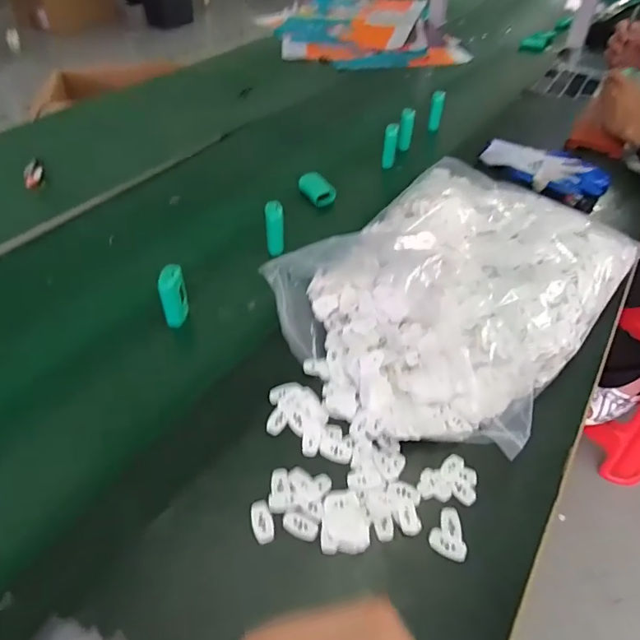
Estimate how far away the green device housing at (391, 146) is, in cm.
89.2
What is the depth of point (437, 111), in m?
1.006
